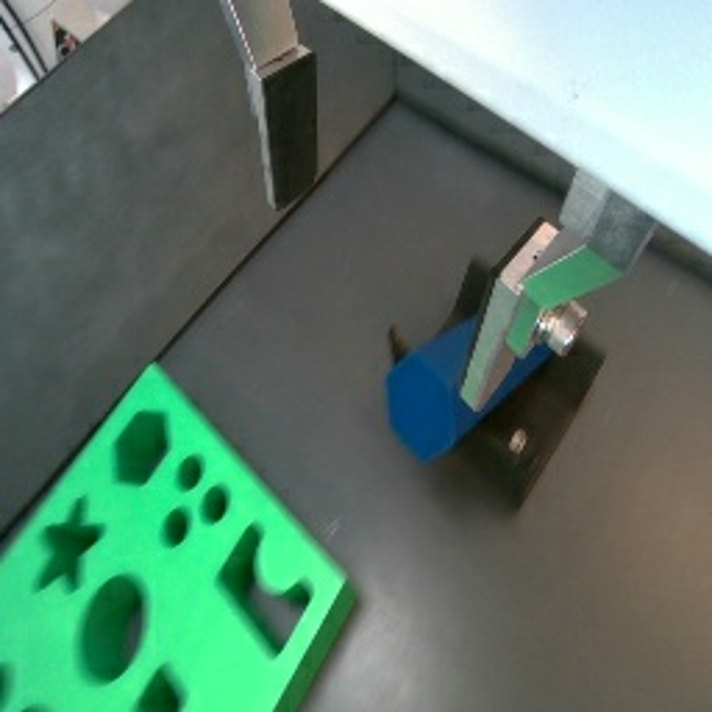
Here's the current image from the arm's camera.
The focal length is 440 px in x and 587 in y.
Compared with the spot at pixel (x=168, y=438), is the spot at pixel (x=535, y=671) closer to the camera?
Yes

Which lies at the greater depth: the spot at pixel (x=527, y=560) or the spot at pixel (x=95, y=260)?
The spot at pixel (x=95, y=260)

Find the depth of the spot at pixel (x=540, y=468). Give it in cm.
Approximately 32.9 centimetres

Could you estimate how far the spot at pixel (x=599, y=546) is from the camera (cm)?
Approximately 30.4 centimetres

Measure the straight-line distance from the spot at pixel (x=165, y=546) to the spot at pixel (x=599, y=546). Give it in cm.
Approximately 31.1 centimetres

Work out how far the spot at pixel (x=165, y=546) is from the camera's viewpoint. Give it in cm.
Approximately 31.7 centimetres

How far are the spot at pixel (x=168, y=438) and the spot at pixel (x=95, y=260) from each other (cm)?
Approximately 15.0 centimetres

